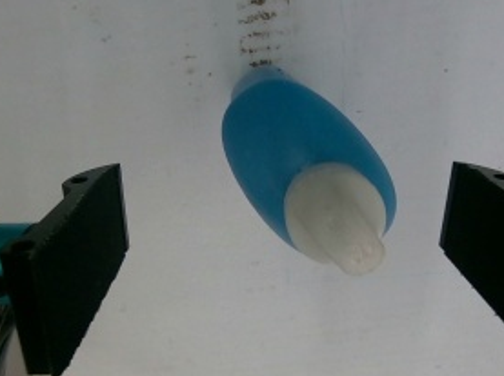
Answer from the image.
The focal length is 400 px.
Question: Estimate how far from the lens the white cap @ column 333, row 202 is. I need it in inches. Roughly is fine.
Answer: about 5 in

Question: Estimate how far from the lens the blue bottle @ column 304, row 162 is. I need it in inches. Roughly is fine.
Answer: about 6 in

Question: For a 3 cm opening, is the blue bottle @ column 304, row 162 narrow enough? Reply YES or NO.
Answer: NO

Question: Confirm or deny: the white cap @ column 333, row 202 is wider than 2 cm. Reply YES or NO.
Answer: YES

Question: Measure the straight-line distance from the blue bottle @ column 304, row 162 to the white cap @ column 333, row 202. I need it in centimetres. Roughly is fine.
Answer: about 2 cm

